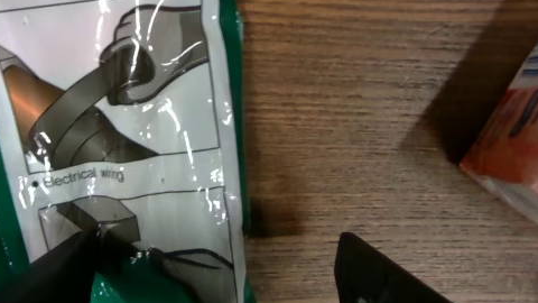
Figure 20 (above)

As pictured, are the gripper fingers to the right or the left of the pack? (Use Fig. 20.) Right.
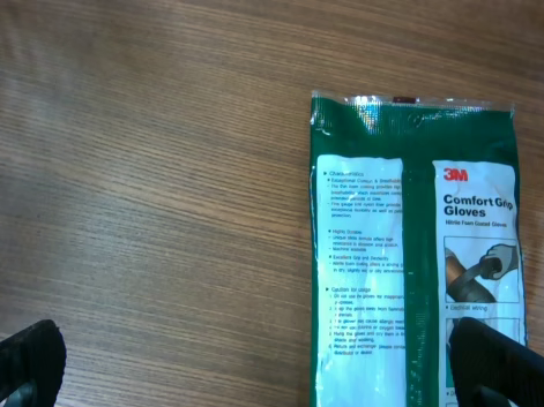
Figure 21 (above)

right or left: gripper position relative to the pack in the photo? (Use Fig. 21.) Left.
